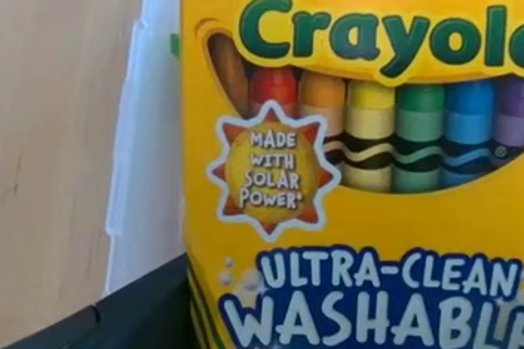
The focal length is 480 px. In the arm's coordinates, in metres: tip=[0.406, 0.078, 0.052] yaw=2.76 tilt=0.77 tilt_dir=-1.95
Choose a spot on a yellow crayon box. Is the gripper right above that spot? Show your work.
Yellow crayon box: pixel (394, 193)
Where the gripper would land: (372, 262)
Gap right in the image ≈ 0.000 m
Gap up in the image ≈ 0.000 m
Image right, in the arm's axes = (cos(yaw), sin(yaw)) = (cos(2.76), sin(2.76)) = (-0.928, 0.372)
Image up, in the arm's axes = (-sin(yaw), cos(yaw)) = (-0.372, -0.928)
Move = gap right × image right + gap up × image up = 0.000 × (-0.928, 0.372) + 0.000 × (-0.372, -0.928) = (0.000, 0.000) m
Goal = tip + move = (0.406, 0.078) + (0.000, 0.000) = (0.406, 0.078) m
Distance to move = √(0.000² + 0.000²) = 0.000 m
Lined up (within 0.02 m)? 0.000 < 0.02, so yes
